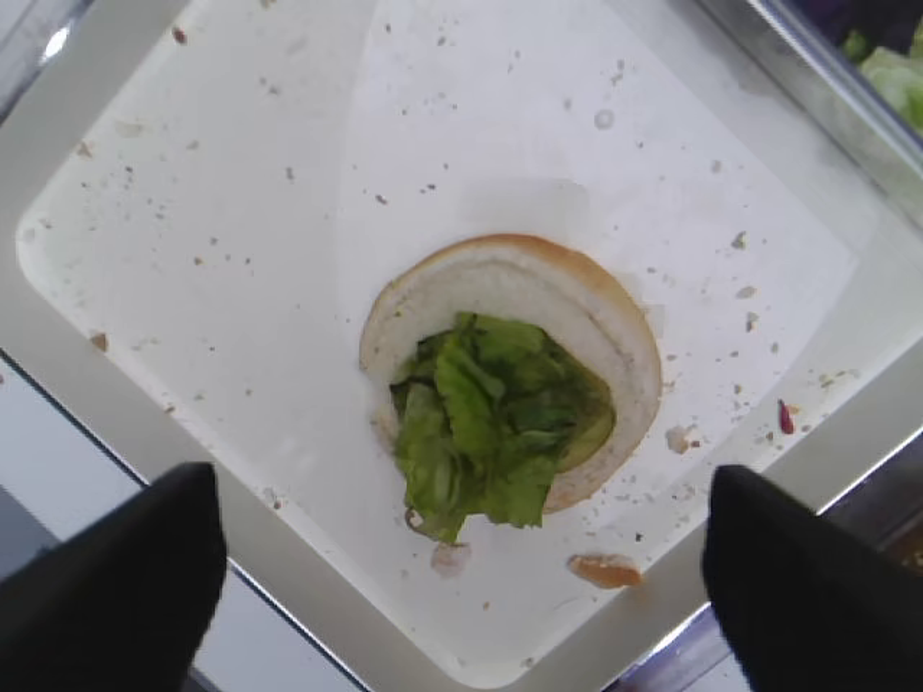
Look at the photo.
Operator: How far forward until the jaws are level with the small orange scrap near [603, 573]?
Robot: Around 91 millimeters to go.
Operator: What direction, left or right, puts the gripper in line with the small orange scrap near [603, 573]?
Robot: Looks like right.
Operator: Determine the vertical component, in the gripper camera image, of the small orange scrap near [603, 573]'s offset from the gripper's pointing line.
Robot: Just 91 millimeters down.
